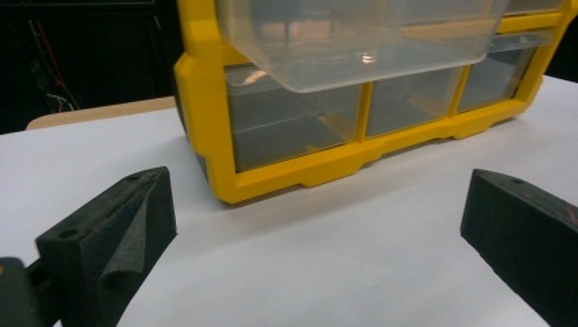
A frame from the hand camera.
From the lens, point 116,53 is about 1.461 m away.
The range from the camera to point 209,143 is 0.188 m.
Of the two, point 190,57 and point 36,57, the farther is point 36,57.
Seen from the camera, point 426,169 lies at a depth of 0.280 m.
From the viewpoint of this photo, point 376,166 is 0.284 m away.
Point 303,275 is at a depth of 0.182 m.
